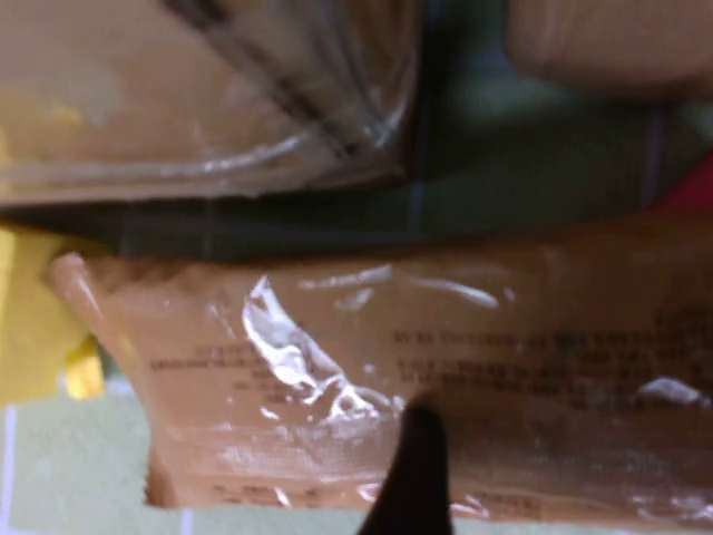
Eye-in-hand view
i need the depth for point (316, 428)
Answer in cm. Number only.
12.2
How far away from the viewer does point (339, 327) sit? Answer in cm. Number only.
11.5
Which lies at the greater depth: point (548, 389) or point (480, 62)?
point (480, 62)
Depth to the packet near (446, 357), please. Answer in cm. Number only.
11.0
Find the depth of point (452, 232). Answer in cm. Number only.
15.9
